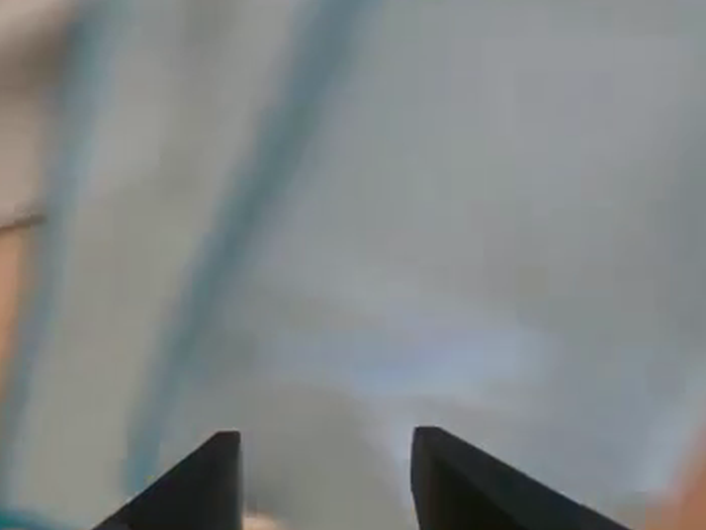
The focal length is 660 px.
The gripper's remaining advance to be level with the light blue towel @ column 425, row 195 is 74 mm.
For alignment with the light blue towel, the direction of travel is right.
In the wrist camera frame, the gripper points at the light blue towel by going up.
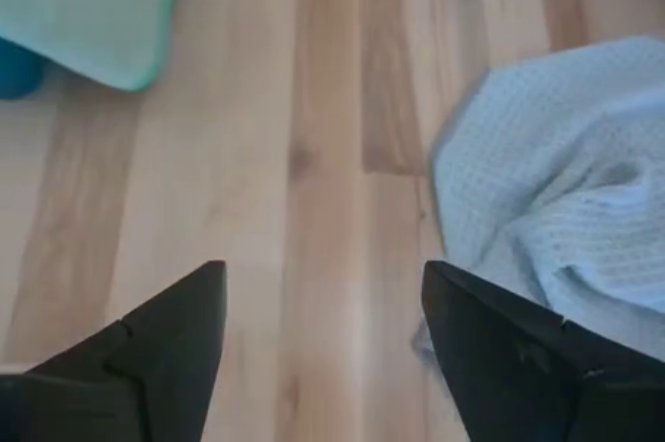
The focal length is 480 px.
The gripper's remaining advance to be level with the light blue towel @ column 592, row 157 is 181 mm.
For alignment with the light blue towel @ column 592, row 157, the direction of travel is right.
